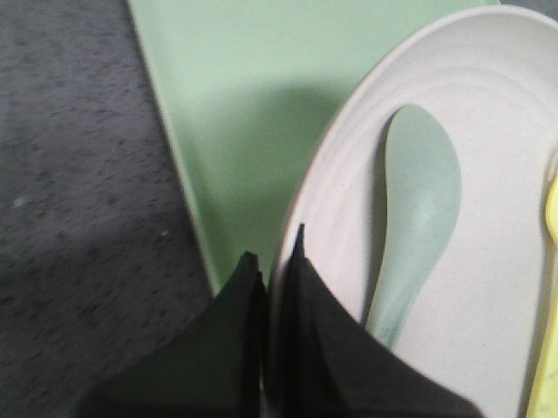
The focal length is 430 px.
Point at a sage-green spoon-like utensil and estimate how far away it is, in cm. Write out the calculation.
Position in the image: (423, 176)
Edges: (407, 312), (429, 113)
Apparent size = √((429 - 407)² + (312 - 113)²) = 200 px
Real size ≈ 8.5 cm
Distance from the camera = focal length × real size / apparent size = 430 × 8.5 / 200 = 18.3 cm
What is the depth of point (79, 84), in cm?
21.7
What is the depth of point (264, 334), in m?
0.111
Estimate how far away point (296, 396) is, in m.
0.086
